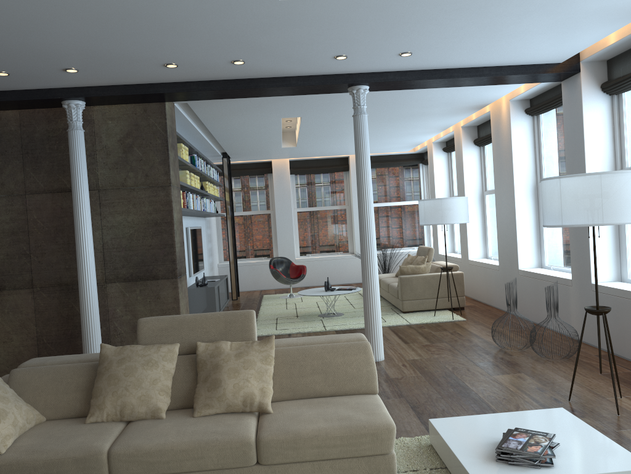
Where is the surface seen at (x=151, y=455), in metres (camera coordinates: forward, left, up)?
(2.92, 0.87, -1.17)

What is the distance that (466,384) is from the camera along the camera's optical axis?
15.8ft

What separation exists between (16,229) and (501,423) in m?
5.13

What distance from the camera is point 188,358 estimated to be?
11.8ft

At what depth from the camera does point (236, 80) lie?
5506mm

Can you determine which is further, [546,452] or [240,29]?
[240,29]

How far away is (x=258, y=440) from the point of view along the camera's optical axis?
2968 mm

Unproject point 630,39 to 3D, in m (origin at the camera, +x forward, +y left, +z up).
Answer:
(5.02, -2.90, 1.81)

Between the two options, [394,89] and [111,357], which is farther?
[394,89]

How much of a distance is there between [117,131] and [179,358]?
3.23m

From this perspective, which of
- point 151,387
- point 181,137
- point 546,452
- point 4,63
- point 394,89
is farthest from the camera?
point 181,137

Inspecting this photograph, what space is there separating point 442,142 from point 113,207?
750cm

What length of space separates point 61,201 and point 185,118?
2.12 meters

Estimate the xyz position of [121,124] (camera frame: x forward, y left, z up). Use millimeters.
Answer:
(5869, 2088, 1201)

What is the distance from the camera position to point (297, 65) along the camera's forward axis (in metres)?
5.18

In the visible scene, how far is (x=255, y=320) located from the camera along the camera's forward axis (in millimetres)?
3697

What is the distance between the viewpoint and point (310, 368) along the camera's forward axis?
11.6ft

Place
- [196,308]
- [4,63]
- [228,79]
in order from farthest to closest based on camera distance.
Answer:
[196,308] > [228,79] > [4,63]

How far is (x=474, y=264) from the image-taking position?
30.6 ft

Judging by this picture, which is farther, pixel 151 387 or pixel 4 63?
pixel 4 63

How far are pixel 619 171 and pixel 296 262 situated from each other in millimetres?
9479

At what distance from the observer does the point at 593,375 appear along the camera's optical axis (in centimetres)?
483

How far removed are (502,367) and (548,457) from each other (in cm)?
254
